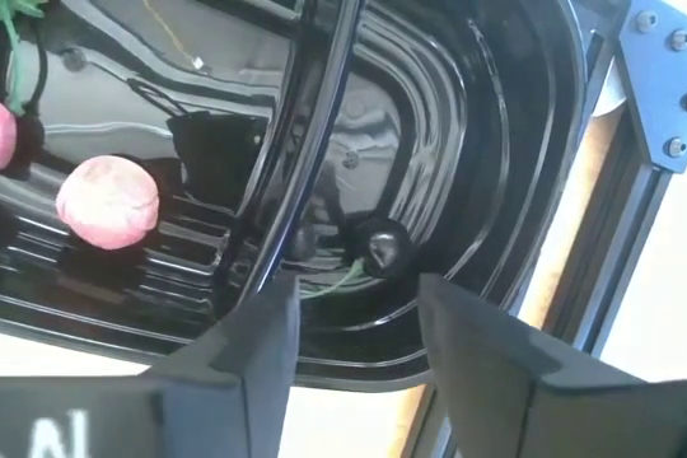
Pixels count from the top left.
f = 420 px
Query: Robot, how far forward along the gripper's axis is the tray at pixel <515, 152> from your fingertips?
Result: 6.2 cm
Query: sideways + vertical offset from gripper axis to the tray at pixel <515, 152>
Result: Right by 6.2 cm / up by 2.8 cm
